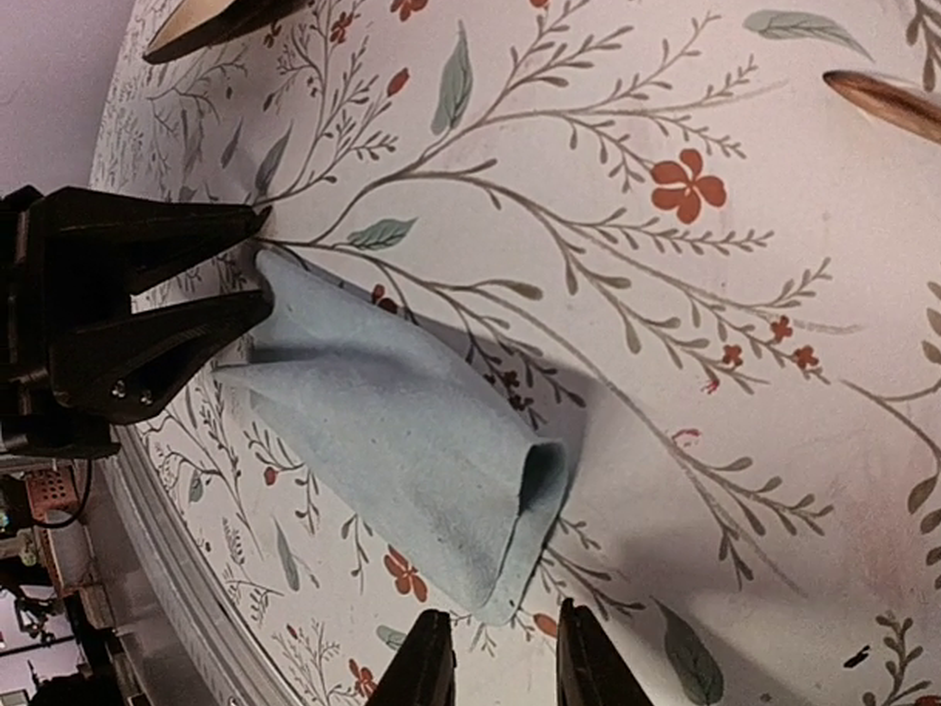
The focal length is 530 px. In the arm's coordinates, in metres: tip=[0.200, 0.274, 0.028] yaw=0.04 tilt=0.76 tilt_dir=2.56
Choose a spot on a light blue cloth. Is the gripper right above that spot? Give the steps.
Light blue cloth: pixel (393, 420)
Where the gripper would land: (562, 589)
Error right in the image: about -0.044 m
Error up in the image: about 0.037 m
Image right, in the arm's axes = (cos(yaw), sin(yaw)) = (cos(0.04), sin(0.04)) = (0.999, 0.040)
Image up, in the arm's axes = (-sin(yaw), cos(yaw)) = (-0.040, 0.999)
Move = error right * image right + error up * image up = -0.044 * (0.999, 0.040) + 0.037 * (-0.040, 0.999) = (-0.045, 0.035) m
Target = tip + move = (0.200, 0.274) + (-0.045, 0.035) = (0.155, 0.309) m
Length of the move = sqrt((-0.045)^2 + 0.035^2) = 0.057 m
Lined up (within 0.02 m)? 0.057 >= 0.02, so no
